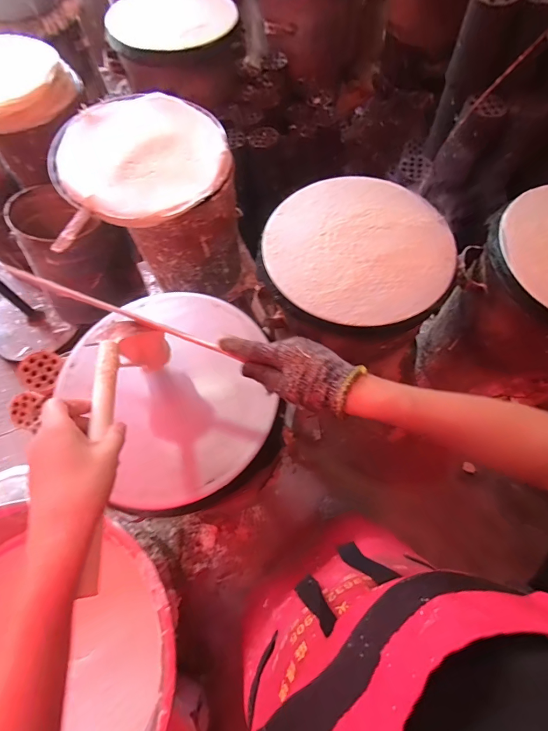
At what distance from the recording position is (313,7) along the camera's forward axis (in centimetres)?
124.2

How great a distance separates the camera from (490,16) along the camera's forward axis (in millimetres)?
802

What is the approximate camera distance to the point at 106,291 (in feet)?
4.870

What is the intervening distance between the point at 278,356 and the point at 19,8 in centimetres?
220.1

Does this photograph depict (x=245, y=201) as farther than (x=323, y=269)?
Yes

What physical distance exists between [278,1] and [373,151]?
26.95 inches

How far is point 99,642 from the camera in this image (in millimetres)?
676

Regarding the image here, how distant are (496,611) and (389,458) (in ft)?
3.877

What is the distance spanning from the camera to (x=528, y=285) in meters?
0.672

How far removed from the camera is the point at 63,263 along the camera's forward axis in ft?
4.126

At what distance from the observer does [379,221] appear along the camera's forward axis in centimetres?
73.8

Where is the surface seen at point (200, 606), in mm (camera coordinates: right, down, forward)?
(-236, 774, 1183)

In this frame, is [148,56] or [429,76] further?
[429,76]

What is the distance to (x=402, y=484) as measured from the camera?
136.7 cm

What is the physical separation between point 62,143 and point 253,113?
2.061 ft

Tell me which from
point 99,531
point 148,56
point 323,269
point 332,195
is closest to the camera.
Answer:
point 99,531

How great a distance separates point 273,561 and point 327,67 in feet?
6.069

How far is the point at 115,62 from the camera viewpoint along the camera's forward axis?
1.162 meters

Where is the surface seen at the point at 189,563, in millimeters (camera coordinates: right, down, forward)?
(-281, 658, 1221)

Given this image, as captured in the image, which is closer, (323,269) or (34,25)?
(323,269)

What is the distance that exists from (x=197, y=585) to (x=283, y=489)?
413mm

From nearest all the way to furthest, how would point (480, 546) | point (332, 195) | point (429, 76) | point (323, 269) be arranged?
point (323, 269) → point (332, 195) → point (480, 546) → point (429, 76)

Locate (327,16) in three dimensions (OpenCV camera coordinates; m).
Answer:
(0.186, -1.224, 1.293)
